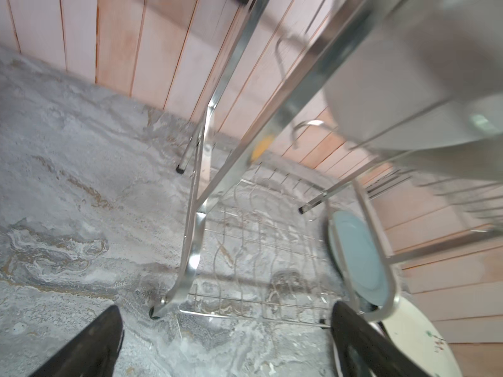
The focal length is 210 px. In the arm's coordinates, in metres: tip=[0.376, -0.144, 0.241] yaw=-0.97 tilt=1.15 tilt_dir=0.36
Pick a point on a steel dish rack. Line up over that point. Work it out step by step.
Steel dish rack: pixel (256, 267)
Spot straight below the gripper: (137, 344)
Gap right in the picture ≈ 0.182 m
Gap up in the picture ≈ 0.109 m
Picture right, in the arm's axes = (cos(yaw), sin(yaw)) = (cos(-0.97), sin(-0.97)) = (0.565, -0.825)
Picture up, in the arm's axes = (-sin(yaw), cos(yaw)) = (0.825, 0.565)
Move = gap right × picture right + gap up × picture up = 0.182 × (0.565, -0.825) + 0.109 × (0.825, 0.565) = (0.193, -0.089) m
Goal = tip + move = (0.376, -0.144) + (0.193, -0.089) = (0.569, -0.233) m
Distance to move = √(0.193² + (-0.089)²) = 0.213 m
Lined up before the move (within 0.02 m)? 0.213 ≥ 0.02, so no
